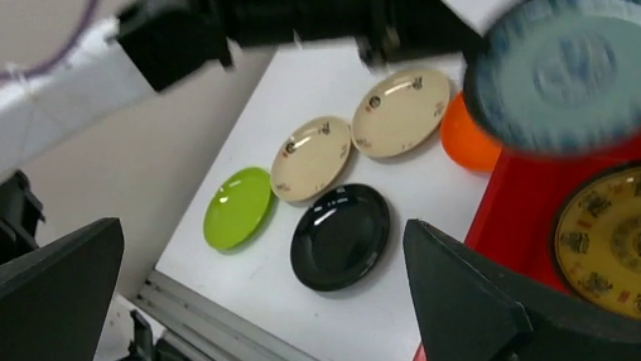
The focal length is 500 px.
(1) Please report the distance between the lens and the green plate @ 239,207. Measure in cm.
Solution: It's roughly 81.8 cm from the lens.
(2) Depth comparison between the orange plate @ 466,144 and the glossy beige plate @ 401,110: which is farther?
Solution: That's the glossy beige plate.
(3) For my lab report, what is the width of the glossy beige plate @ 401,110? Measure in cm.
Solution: It measures about 15.1 cm.
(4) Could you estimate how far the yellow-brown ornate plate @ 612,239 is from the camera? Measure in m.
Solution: About 0.415 m.
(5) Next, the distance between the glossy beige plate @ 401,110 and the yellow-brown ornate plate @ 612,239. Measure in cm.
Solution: 32.6 cm
